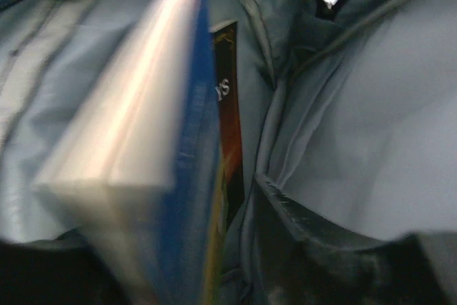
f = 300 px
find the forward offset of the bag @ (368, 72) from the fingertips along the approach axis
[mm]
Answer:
Roughly 106 mm.
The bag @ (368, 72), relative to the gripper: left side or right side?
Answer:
Right.
